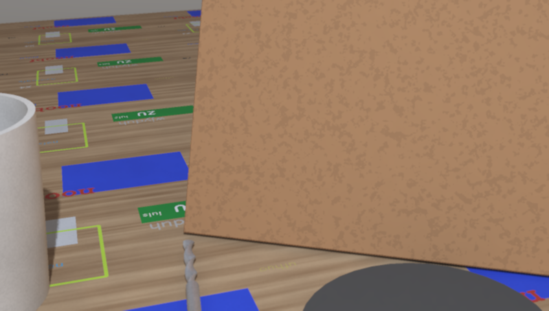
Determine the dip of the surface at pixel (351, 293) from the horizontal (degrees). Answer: 0
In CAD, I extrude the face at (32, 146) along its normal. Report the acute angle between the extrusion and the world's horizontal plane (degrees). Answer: 3
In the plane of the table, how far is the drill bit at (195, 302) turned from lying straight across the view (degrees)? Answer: 81
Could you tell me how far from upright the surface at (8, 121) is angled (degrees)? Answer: 3
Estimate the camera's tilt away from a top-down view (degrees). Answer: 68
